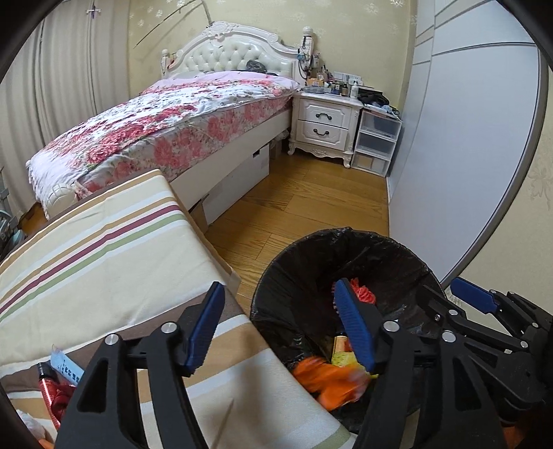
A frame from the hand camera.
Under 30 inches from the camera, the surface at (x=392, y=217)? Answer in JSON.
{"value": false}

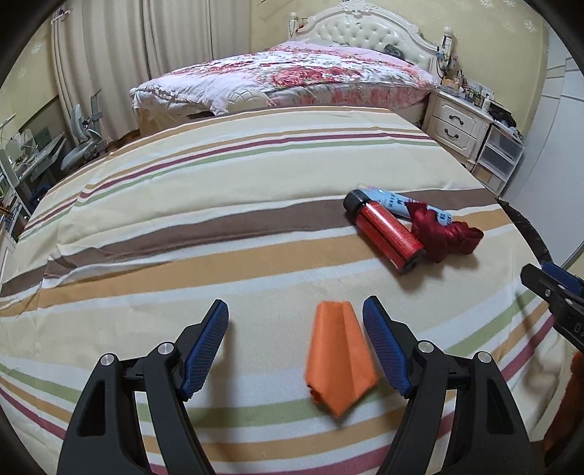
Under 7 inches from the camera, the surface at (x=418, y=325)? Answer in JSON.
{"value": true}

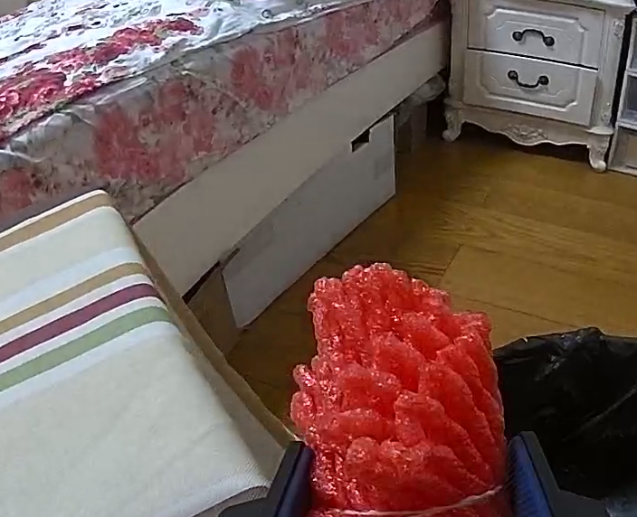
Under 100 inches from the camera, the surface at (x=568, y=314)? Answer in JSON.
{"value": true}

